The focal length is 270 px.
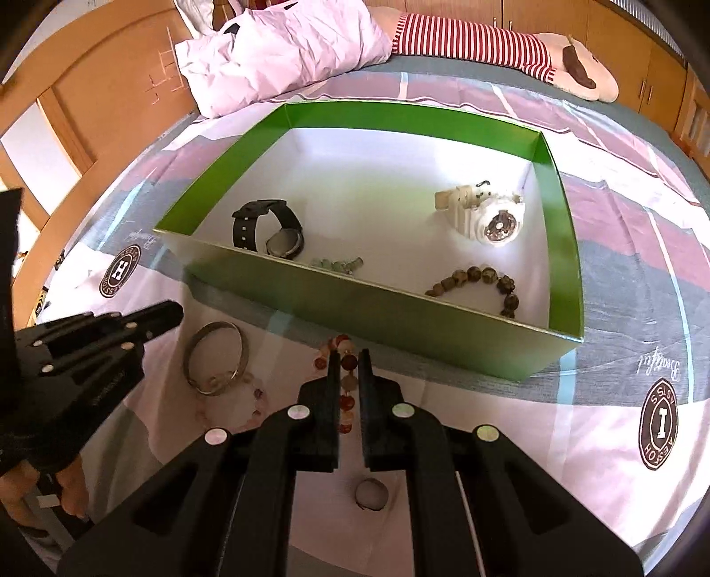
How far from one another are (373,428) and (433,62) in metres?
0.870

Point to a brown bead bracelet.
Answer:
(478, 274)

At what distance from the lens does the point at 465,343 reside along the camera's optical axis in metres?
0.124

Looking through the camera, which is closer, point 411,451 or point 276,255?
point 411,451

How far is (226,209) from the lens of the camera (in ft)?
0.756

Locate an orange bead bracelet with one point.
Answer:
(346,377)

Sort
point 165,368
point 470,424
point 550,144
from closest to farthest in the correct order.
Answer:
1. point 470,424
2. point 165,368
3. point 550,144

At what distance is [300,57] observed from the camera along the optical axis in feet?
1.392

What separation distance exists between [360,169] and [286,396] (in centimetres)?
22.7

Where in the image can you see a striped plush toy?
(488, 35)

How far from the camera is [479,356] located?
0.131 m

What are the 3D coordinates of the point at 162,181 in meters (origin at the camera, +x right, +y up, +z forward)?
(-0.320, 0.184, 0.356)

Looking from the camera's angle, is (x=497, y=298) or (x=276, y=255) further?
(x=276, y=255)

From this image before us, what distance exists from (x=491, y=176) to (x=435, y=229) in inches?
3.88

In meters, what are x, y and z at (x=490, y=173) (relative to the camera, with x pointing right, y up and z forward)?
(0.140, 0.116, 0.231)

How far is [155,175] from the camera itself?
0.362 meters

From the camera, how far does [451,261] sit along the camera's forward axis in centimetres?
19.5

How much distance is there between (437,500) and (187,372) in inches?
7.80

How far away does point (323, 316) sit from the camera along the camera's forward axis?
166mm

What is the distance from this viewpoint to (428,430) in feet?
0.226

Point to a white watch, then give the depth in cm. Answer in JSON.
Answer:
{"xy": [483, 213], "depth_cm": 17.3}

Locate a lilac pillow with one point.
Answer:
(284, 48)

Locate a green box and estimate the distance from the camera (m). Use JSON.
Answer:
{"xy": [399, 310], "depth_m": 0.120}
